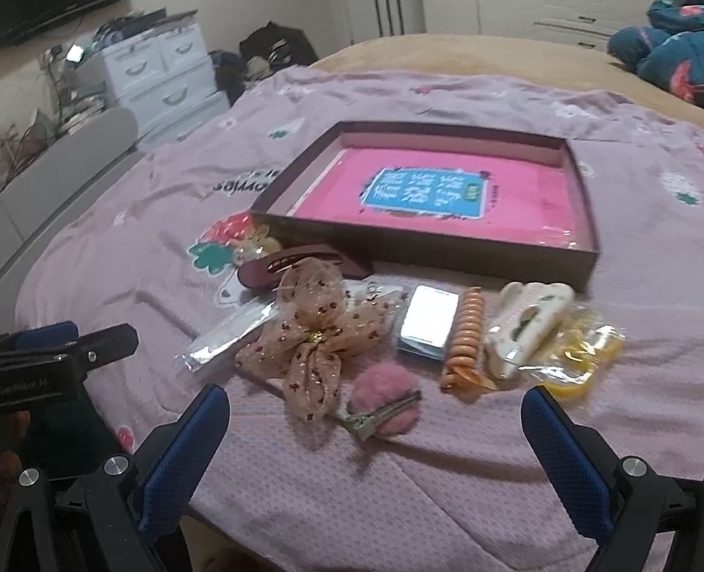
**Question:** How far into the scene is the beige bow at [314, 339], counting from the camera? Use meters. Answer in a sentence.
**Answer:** Measured from the camera, the beige bow at [314, 339] is 0.235 m away.

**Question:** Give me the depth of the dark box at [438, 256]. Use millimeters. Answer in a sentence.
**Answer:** The camera sees the dark box at [438, 256] at a depth of 276 mm.

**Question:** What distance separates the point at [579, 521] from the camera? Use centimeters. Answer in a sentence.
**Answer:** The z-distance from the camera to the point at [579, 521] is 6.2 cm.

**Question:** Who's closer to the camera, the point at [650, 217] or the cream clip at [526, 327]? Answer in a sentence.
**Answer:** Comparing the point at [650, 217] with the cream clip at [526, 327], the nearer to the camera is the cream clip at [526, 327].

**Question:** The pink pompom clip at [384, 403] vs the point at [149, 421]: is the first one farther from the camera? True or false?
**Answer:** False

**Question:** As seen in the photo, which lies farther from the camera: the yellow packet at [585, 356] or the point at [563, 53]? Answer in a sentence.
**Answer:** For the yellow packet at [585, 356] versus the point at [563, 53], the deeper object is the point at [563, 53].

